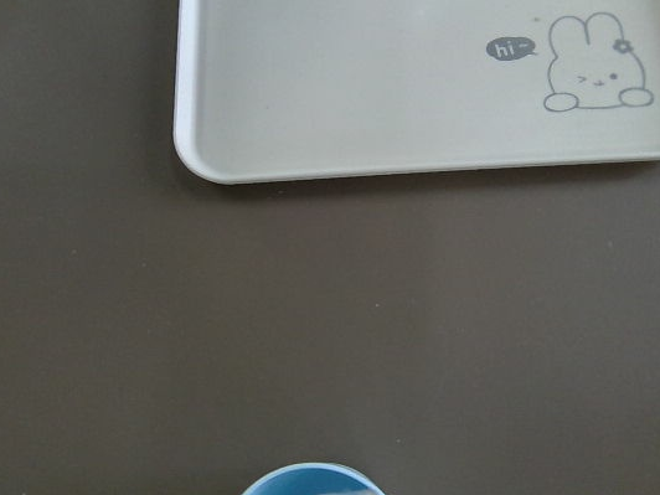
**Question:** Camera-to-surface at (x=422, y=319) range?
**Answer:** 12.3 inches

**Question:** I'd like the distance from the camera to the surface at (x=70, y=102).
**Answer:** 14.3 inches

**Question:** Check if the surface at (x=345, y=70) is closer to camera than the surface at (x=635, y=453). Answer yes or no.
**Answer:** No

**Question:** what depth is the surface at (x=560, y=129) at
**Answer:** 13.0 inches

**Question:** If I'm looking through this camera, how far away is the surface at (x=441, y=88)?
**Answer:** 13.5 inches

**Question:** Please report the distance between the lens and the surface at (x=144, y=469).
**Answer:** 12.1 inches

